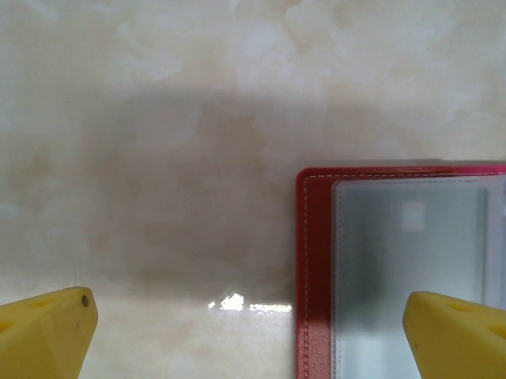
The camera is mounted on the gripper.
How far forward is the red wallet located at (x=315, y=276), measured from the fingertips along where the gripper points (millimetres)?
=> About 26 mm along the axis.
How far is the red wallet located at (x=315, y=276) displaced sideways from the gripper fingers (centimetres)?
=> Estimate: 2.6 cm right.
